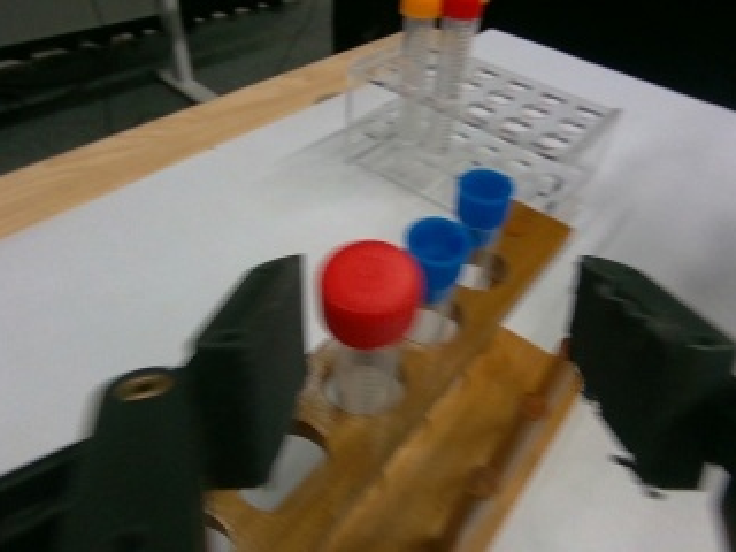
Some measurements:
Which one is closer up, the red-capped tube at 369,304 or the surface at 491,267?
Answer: red-capped tube at 369,304
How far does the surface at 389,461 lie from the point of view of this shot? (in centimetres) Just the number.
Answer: 12.6
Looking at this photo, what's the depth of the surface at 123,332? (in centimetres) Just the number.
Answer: 25.0
